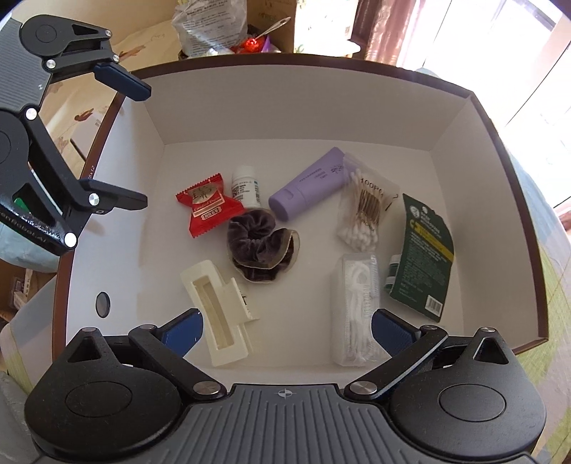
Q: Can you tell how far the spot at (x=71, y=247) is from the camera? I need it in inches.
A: The spot at (x=71, y=247) sits about 3.9 inches away.
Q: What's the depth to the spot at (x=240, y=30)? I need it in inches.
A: Its depth is about 26.6 inches.
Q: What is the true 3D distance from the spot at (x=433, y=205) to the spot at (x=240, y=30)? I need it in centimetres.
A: About 86.0 centimetres apart.
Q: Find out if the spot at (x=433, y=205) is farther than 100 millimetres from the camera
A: yes
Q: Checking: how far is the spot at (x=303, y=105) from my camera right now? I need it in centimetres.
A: Approximately 23.8 centimetres.
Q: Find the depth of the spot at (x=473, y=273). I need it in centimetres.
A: I'd estimate 22.5 centimetres.
